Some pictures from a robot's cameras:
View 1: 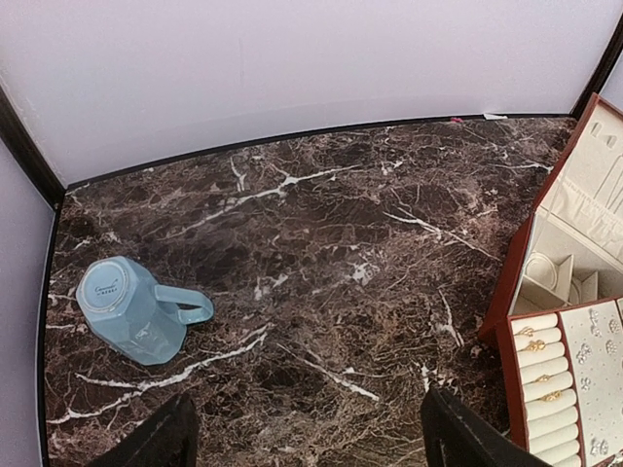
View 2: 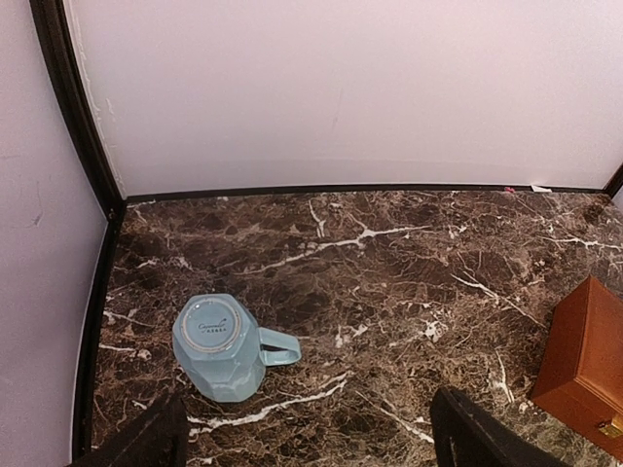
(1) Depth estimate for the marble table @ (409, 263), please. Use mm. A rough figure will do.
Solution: 438 mm
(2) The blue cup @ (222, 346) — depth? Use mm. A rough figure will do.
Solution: 236 mm
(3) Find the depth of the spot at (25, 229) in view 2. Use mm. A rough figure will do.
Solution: 271 mm
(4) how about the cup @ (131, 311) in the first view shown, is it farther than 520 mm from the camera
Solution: no
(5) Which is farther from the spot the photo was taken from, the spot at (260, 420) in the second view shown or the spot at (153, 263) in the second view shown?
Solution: the spot at (153, 263) in the second view shown
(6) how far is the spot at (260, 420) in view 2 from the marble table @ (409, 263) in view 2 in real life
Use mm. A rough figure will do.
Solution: 276 mm
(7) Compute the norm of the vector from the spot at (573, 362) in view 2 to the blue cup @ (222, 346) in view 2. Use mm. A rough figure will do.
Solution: 370 mm
